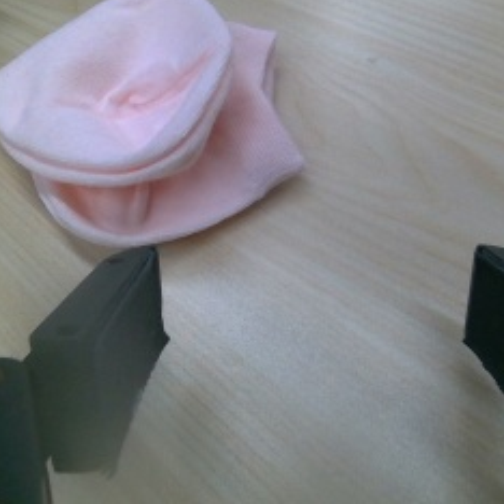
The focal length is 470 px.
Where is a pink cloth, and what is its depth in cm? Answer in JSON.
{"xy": [128, 108], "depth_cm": 15.4}
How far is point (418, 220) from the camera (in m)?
0.13
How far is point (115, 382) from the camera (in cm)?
7.4
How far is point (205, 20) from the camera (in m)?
0.15
